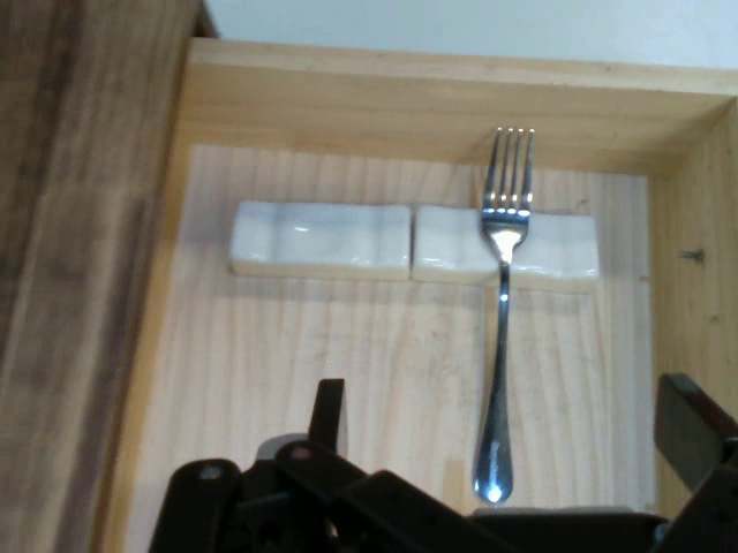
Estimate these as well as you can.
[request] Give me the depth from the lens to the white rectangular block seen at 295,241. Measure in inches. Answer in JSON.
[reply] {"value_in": 15.8}
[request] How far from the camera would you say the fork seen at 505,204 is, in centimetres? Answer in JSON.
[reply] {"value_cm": 39.4}
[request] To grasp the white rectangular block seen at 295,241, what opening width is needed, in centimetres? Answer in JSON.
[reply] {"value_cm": 4.4}
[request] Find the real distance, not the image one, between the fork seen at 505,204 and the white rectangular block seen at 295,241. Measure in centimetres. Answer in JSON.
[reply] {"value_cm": 12.1}
